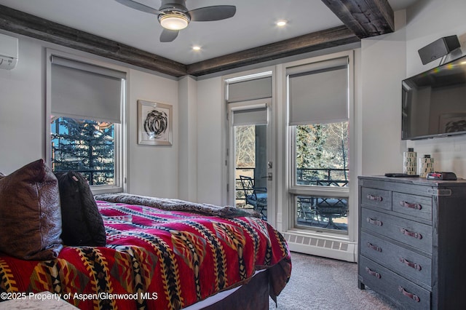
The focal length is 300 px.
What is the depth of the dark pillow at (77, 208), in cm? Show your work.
Endpoints: (77, 172), (84, 246)
Actual size ≈ 32.5 cm
Size in pixels = sqrt((84 - 77)^2 + (246 - 172)^2) = 74 px
Distance = focal length * actual size / size in pixels = 300 * 32.5 / 74 = 131.8 cm
